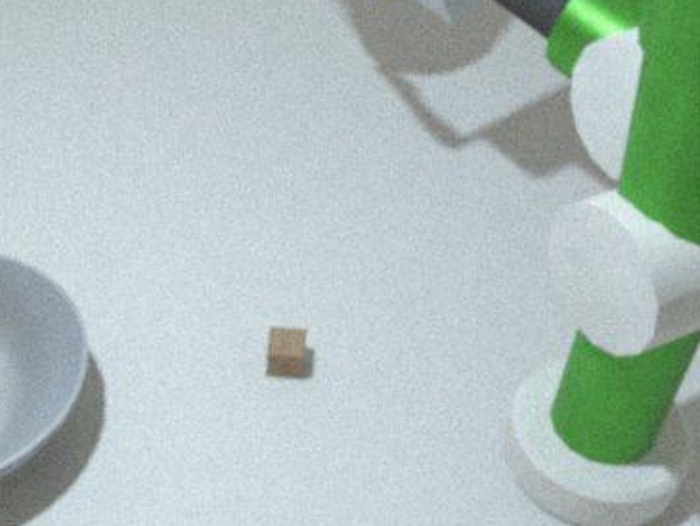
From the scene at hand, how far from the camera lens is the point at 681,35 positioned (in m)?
0.49

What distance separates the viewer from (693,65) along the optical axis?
0.50m

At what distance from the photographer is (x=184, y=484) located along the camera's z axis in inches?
26.50

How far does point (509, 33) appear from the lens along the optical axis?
3.358 ft

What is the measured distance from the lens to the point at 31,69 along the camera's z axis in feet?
3.07

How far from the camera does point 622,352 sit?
0.58m
